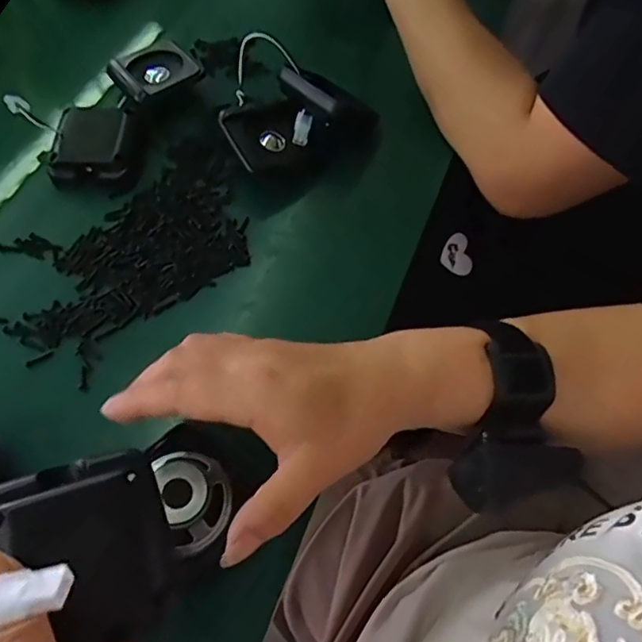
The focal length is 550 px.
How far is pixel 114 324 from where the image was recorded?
1.181ft

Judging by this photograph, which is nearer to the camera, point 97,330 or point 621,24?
point 97,330

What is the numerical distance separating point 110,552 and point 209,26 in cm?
72.7

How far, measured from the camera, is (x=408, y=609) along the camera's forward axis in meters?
0.389

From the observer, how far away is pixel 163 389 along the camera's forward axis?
10.07 inches

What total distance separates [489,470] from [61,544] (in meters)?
0.190

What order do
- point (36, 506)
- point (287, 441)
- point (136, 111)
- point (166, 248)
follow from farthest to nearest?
1. point (136, 111)
2. point (166, 248)
3. point (287, 441)
4. point (36, 506)

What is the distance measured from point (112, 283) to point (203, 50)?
0.871 feet

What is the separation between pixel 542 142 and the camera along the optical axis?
1.250ft

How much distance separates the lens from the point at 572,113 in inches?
20.66

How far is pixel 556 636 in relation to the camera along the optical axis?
199 mm

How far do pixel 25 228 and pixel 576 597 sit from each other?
0.401m

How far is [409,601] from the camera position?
39.4 cm

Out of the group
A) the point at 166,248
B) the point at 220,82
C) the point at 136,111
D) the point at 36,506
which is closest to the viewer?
the point at 36,506

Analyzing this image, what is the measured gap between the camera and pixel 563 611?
212 millimetres

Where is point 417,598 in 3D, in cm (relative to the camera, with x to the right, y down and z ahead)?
(6.8, 19.6, 38.7)

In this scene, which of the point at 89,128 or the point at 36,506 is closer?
the point at 36,506

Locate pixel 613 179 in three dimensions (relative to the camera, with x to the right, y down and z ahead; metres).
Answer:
(0.198, -0.096, 0.372)

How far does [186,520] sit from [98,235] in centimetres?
22.1

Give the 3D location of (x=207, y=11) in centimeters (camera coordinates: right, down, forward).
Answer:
(-15.2, -41.6, 74.0)

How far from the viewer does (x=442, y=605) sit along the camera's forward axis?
0.355m

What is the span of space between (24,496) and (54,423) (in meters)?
0.122
